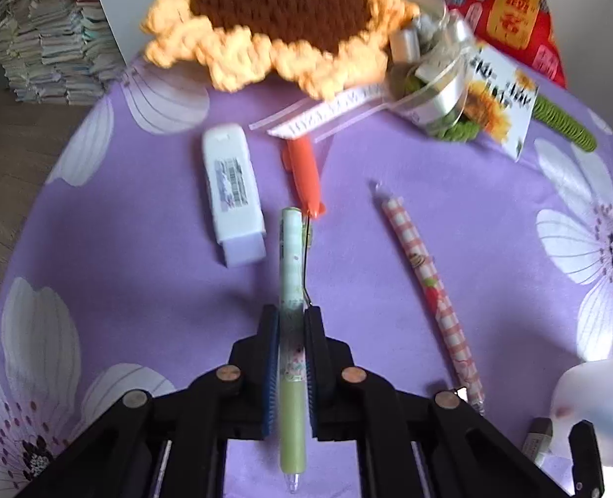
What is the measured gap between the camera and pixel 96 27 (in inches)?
19.38

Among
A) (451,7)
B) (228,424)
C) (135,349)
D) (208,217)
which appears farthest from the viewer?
(451,7)

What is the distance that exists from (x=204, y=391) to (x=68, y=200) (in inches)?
6.36

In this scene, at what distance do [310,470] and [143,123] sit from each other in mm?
224

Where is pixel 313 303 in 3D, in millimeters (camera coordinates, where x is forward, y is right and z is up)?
(139, 3, -25)

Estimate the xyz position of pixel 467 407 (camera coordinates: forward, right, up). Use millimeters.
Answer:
(64, 43, -42)

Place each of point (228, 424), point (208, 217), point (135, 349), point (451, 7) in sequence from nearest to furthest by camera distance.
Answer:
point (228, 424), point (135, 349), point (208, 217), point (451, 7)

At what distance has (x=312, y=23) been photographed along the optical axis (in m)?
0.14

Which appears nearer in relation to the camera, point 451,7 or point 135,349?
point 135,349

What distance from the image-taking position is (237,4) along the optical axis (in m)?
0.13

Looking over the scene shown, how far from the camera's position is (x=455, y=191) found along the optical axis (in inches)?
6.53

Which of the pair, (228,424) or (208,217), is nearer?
(228,424)

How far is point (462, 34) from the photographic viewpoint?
12.8cm

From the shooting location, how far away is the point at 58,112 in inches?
31.20

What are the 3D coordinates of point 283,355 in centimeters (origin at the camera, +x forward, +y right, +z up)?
(11.7, -0.9, -4.3)

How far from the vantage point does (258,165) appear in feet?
0.53

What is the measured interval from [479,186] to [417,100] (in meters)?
0.07

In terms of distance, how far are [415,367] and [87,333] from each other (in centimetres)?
16.7

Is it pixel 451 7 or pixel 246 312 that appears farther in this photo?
pixel 451 7

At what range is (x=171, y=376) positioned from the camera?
0.12 metres

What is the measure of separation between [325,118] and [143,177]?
11.1 centimetres

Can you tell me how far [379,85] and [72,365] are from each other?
0.24 m

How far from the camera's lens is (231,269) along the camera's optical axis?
143 mm
